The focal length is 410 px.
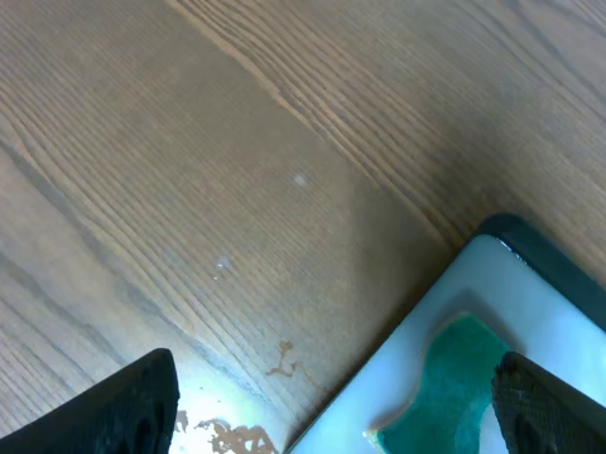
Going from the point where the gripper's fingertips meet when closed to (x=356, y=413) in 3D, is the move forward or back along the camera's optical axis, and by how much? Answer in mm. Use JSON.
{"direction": "forward", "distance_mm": 203}

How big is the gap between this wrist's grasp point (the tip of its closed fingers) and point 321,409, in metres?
0.231

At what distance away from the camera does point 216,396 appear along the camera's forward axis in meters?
0.306

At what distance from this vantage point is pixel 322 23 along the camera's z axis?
0.386 m

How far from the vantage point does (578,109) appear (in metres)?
0.362

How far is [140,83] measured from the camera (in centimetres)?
37.0

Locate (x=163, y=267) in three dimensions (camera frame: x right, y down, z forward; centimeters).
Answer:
(-10.8, 3.2, 32.9)

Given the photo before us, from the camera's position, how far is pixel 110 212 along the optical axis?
34.1cm

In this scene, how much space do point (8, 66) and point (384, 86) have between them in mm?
329

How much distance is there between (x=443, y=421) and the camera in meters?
0.291

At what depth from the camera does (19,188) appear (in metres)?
0.346

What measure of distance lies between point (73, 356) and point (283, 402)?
0.518 feet

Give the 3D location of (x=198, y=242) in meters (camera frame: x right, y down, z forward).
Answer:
(-0.082, 0.013, 0.334)

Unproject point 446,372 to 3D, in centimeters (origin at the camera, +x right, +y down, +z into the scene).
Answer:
(10.8, 10.9, 29.9)

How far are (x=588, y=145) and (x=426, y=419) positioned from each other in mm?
282

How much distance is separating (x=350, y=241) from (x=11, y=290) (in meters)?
0.261

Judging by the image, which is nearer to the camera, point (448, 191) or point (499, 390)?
point (499, 390)

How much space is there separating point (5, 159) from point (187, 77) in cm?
16.1

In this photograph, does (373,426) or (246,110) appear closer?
(373,426)

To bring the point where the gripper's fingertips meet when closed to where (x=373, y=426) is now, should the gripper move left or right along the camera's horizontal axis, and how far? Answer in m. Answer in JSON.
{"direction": "right", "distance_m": 0.045}

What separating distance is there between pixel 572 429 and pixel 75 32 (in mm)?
455

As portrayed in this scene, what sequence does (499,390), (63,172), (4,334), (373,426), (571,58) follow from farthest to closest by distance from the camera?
(571,58) > (63,172) > (4,334) > (373,426) > (499,390)

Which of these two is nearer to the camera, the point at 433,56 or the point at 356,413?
the point at 356,413

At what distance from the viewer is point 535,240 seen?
0.308 metres

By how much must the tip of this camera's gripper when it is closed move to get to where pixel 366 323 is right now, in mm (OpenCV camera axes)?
(43, 41, 222)

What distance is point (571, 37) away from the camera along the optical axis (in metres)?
0.381

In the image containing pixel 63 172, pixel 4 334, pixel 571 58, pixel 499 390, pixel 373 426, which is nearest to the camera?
pixel 499 390
